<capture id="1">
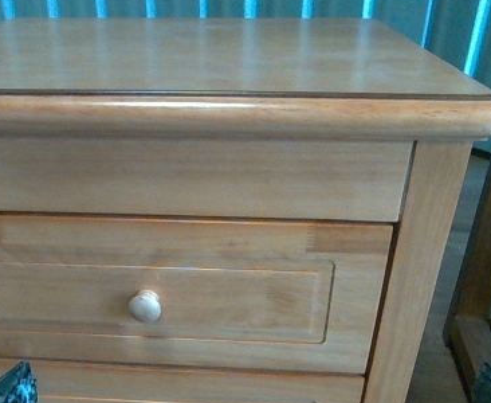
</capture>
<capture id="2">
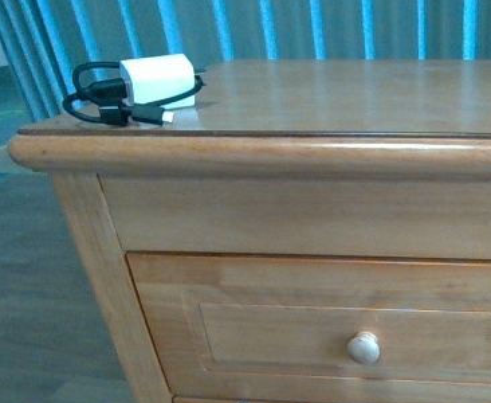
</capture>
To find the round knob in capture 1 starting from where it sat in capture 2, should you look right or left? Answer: left
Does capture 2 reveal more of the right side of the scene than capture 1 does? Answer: no
